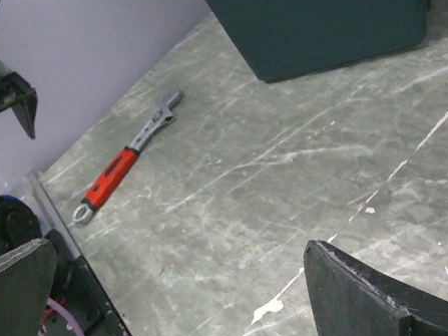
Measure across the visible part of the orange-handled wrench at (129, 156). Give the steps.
Real size ≈ 25.1 cm
Edges: (79, 223), (179, 90)
Size in the image = √((179 - 79)² + (223 - 90)²) = 166 px
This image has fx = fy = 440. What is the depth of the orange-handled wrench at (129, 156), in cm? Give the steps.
Depth = focal length · real size / size in the image = 440 · 25.1 / 166 = 66.5 cm
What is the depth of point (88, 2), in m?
0.703
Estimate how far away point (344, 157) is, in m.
0.456
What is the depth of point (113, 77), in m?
0.782
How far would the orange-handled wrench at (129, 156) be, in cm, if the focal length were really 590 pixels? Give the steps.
Depth = focal length · real size / size in the image = 590 · 25.1 / 166 = 89.2 cm
